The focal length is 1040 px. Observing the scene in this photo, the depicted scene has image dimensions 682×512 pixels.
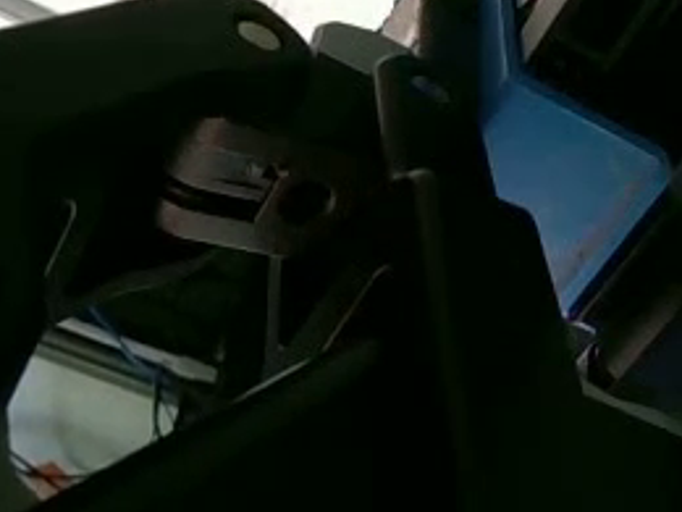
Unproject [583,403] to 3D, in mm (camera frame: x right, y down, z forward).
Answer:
(19, 11, 79)

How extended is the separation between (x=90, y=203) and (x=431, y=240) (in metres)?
0.032

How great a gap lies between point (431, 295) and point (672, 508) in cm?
2.5

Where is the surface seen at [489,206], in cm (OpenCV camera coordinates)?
(1.4, -0.5, 9.4)

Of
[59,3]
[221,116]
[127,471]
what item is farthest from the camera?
[59,3]

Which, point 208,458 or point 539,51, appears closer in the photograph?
point 208,458

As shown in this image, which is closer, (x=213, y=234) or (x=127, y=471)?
(x=127, y=471)

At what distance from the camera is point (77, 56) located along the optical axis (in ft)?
0.314

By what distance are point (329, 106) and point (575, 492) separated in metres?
0.055

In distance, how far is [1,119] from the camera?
0.282 feet

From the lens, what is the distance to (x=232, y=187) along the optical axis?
107 millimetres

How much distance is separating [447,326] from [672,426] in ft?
0.084

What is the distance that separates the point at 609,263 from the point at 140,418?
4.311ft

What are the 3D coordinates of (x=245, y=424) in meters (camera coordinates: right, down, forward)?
(-0.006, 0.011, 0.075)

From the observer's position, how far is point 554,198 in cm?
12.6

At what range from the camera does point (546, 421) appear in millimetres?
76

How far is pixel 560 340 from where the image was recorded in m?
0.084

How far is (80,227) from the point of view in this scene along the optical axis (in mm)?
98

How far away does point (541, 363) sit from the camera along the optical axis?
8.1 centimetres

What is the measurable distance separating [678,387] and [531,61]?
4.1 cm

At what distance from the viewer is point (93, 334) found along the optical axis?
4.220ft

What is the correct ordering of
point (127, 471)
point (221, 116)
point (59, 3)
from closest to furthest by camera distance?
point (127, 471)
point (221, 116)
point (59, 3)
